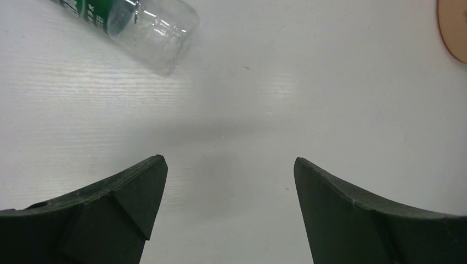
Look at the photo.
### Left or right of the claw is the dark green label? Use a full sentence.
The side of the gripper that the dark green label is on is the left.

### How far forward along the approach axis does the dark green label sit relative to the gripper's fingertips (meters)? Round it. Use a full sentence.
Along where the gripper points, the separation between its tips and the dark green label is 0.12 metres.

